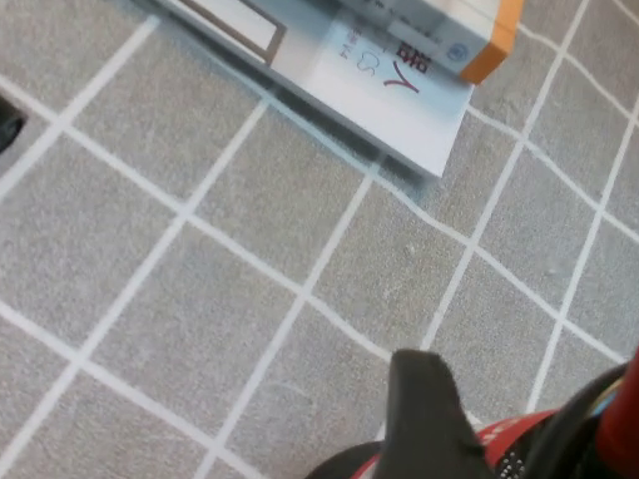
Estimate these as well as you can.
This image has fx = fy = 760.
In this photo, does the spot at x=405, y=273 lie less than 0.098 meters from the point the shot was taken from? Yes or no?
No
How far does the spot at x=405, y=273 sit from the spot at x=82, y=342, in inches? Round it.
4 inches
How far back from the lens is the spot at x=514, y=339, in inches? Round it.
9 inches
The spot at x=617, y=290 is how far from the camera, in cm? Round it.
26 centimeters
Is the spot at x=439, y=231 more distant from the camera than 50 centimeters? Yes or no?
No
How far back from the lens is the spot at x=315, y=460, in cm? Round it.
19 centimeters
